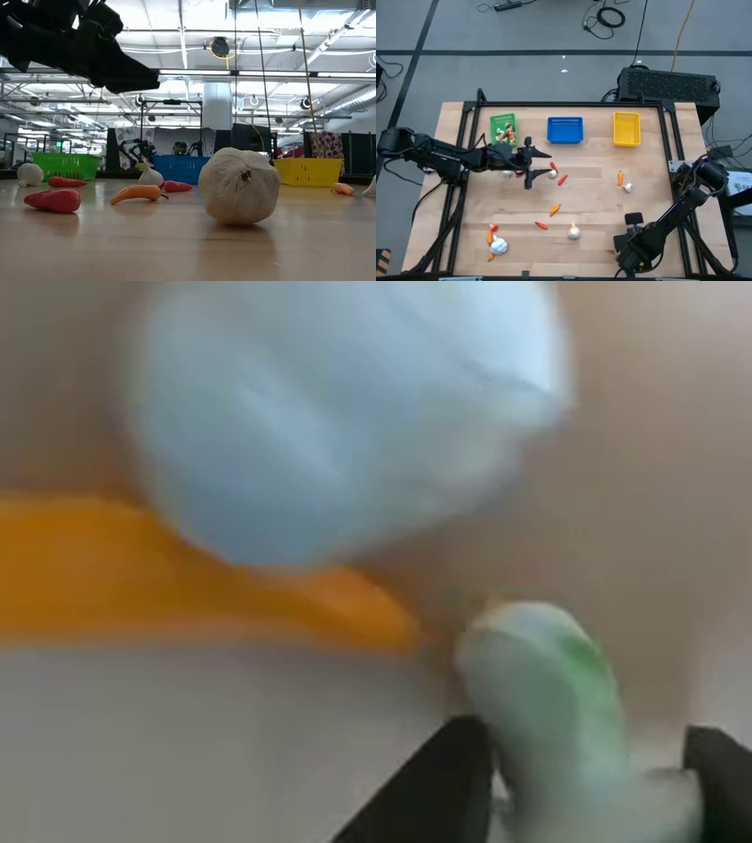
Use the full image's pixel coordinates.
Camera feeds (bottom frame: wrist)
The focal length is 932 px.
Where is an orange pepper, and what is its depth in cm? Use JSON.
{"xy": [109, 568], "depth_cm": 8.9}
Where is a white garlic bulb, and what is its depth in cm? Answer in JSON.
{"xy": [347, 359], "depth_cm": 7.1}
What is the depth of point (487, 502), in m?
0.101
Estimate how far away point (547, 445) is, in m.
0.098
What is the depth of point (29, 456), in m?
0.097
